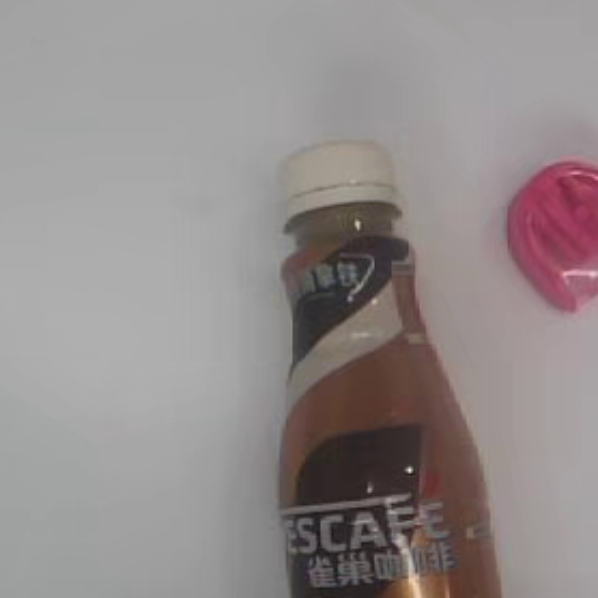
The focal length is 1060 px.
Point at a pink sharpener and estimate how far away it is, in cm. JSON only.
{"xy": [581, 233], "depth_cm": 31.6}
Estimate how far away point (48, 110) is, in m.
0.313
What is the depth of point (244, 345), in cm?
31.9
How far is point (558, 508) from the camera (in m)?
0.329
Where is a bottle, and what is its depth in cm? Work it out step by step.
Pixel: (381, 480)
Opposite edges: (281, 467), (472, 440)
Apparent span = √((472 - 281)² + (467 - 440)²) = 193 px
Actual span ≈ 5.2 cm
Distance = focal length · actual span / apparent span = 1060 · 5.2 / 193 = 28.6 cm
